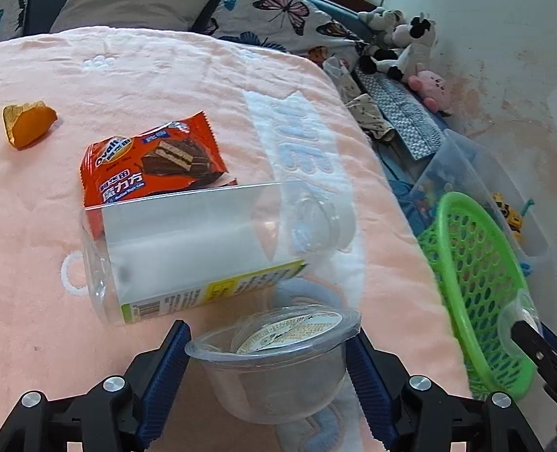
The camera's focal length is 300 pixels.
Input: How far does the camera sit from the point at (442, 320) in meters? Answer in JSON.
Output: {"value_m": 0.215}
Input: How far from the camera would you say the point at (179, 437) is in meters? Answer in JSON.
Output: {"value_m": 0.113}
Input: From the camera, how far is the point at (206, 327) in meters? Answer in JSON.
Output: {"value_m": 0.155}
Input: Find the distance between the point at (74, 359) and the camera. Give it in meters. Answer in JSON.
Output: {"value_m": 0.115}
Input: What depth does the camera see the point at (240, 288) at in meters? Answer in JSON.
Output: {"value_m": 0.163}
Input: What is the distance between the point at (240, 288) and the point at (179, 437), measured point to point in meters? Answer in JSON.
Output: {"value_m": 0.088}
